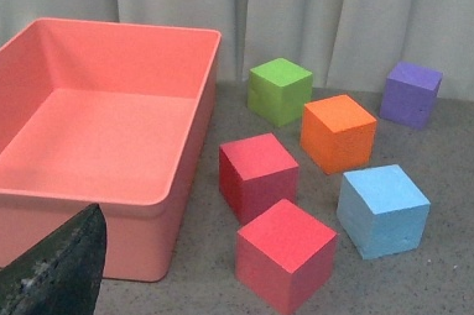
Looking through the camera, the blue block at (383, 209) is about 430 mm away.
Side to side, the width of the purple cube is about 65 mm.
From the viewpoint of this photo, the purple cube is 624 mm away.
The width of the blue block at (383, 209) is 87 mm.
